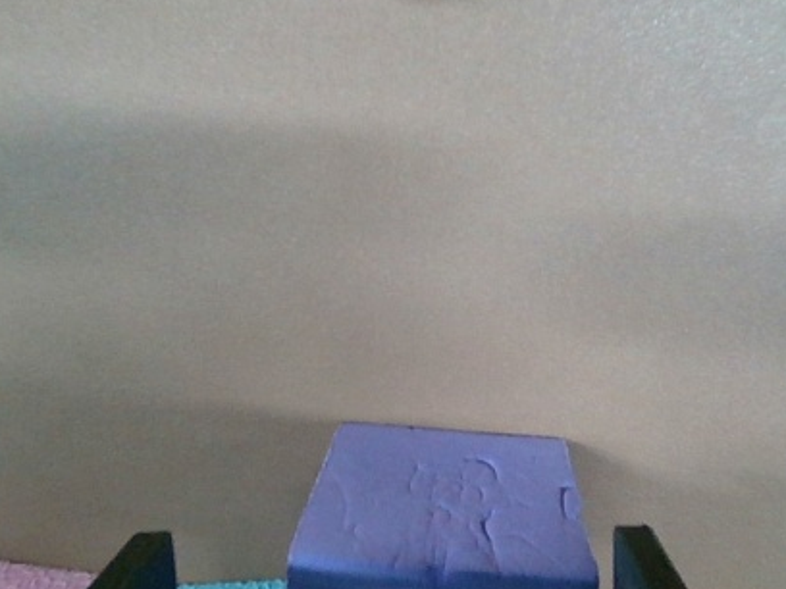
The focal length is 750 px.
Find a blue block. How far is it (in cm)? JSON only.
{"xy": [444, 576], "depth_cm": 13.4}
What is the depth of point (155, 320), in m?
0.191
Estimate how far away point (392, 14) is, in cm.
17.1
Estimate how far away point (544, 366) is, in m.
0.187
